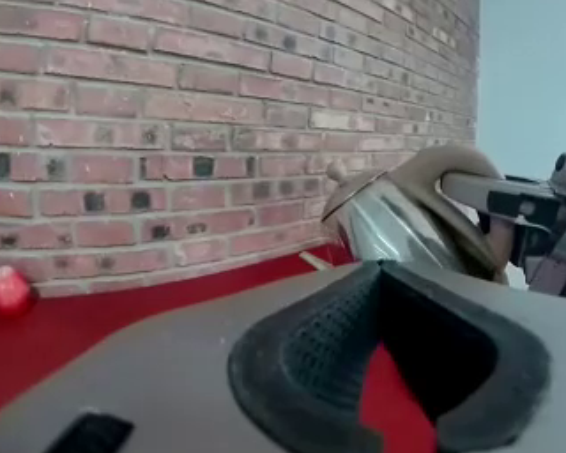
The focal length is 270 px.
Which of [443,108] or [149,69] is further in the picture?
[443,108]

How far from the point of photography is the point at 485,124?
1.040 meters

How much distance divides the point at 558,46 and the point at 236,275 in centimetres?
156.4

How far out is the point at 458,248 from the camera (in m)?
0.217

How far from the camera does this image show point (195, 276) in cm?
60.9

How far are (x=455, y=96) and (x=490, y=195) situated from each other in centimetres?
106.6

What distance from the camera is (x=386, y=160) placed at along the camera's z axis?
0.791 meters

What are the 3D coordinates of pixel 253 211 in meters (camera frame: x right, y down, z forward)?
(-0.065, -0.033, 0.629)

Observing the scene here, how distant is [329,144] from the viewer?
0.667 meters

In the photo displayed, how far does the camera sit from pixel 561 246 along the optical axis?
13.7 cm

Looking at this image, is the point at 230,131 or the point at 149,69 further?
the point at 230,131

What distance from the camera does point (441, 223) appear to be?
0.218 meters

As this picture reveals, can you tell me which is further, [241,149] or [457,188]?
[241,149]

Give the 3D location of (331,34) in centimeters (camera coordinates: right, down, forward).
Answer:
(9.7, -47.5, 54.9)

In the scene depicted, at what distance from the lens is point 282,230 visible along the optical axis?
68.4 centimetres

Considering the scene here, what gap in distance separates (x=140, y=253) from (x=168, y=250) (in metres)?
0.055

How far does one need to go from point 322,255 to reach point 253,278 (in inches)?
7.53
